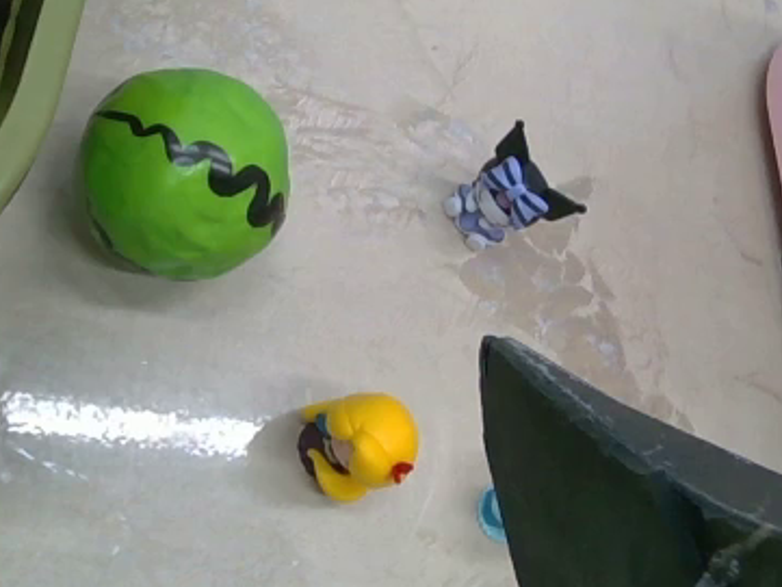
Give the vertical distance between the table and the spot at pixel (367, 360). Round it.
Its height is 0 centimetres.
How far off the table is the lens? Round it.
It's 33 centimetres up.
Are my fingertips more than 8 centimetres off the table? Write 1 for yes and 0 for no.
1
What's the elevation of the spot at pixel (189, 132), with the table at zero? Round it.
Its height is 8 centimetres.
